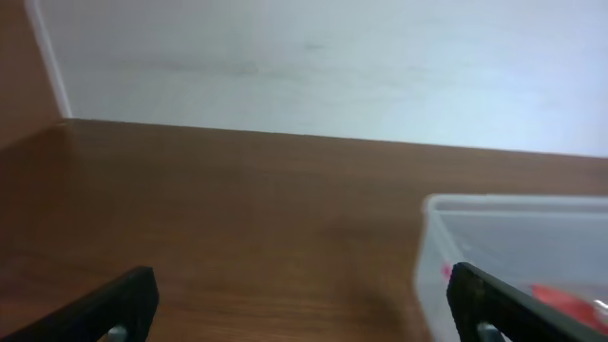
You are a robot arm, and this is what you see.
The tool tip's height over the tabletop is 17.3 cm.
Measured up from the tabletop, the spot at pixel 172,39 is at 17.1 cm.
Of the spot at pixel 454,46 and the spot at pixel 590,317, the spot at pixel 590,317 is lower.
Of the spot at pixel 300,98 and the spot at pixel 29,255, the spot at pixel 29,255 is lower.
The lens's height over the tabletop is 24.9 cm.
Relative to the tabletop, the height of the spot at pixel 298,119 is 3.0 cm.
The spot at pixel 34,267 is 0.0 cm above the tabletop.
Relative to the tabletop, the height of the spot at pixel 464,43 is 19.2 cm.
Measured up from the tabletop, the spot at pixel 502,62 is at 16.5 cm.
